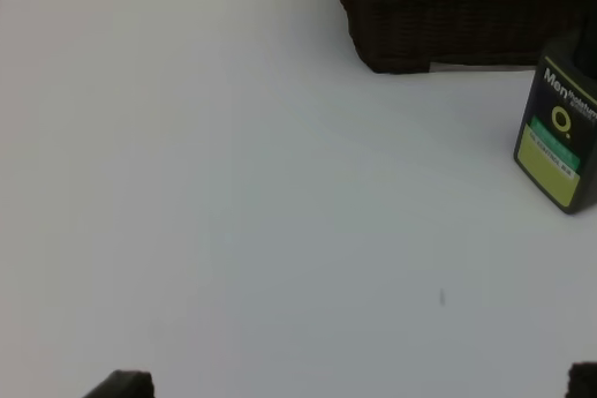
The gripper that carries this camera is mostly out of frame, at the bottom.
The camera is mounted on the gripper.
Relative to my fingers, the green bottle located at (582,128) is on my right.
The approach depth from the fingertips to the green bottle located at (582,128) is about 26.9 centimetres.
